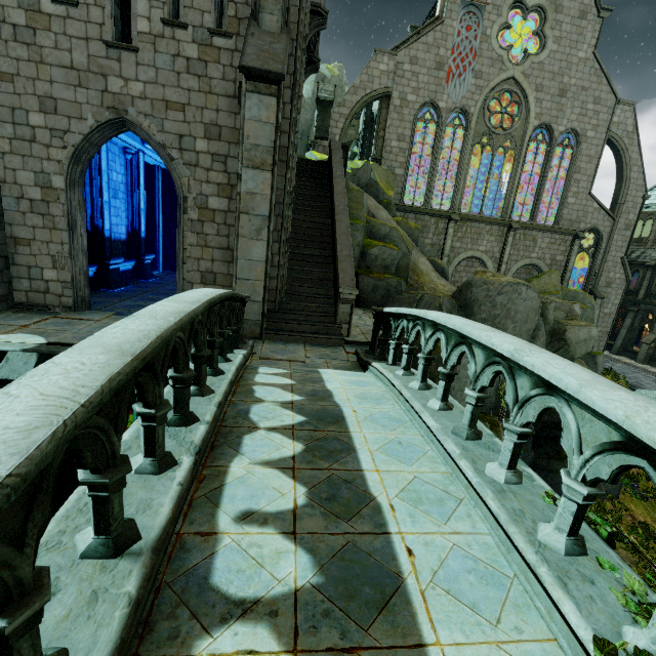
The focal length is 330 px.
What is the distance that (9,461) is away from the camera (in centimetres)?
101

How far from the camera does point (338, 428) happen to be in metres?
4.06

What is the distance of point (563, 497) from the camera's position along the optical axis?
2.34 m

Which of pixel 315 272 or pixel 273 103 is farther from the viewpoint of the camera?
pixel 315 272

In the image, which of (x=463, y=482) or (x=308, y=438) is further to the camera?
(x=308, y=438)

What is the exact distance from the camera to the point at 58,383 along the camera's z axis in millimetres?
1410

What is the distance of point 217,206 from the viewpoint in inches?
344

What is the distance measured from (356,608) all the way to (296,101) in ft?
31.7

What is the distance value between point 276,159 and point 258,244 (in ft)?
6.50

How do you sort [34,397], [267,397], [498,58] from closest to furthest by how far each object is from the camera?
[34,397], [267,397], [498,58]

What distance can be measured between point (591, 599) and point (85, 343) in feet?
11.0

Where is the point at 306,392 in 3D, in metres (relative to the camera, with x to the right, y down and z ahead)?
(-0.33, 1.00, 5.12)

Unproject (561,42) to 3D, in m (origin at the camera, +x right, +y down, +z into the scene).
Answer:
(16.08, -19.69, 22.62)

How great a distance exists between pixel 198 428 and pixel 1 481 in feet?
7.55

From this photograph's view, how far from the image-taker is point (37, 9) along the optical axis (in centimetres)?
730

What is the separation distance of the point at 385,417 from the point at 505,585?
2.32 metres

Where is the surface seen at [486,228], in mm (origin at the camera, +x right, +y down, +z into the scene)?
(12138, -7660, 25141)

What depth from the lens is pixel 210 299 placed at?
3389 millimetres

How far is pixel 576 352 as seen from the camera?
12.3 metres

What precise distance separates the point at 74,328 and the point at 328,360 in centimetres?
612

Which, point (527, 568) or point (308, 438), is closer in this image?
point (527, 568)

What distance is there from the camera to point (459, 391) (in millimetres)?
8156

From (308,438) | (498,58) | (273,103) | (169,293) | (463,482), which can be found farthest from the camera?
(498,58)
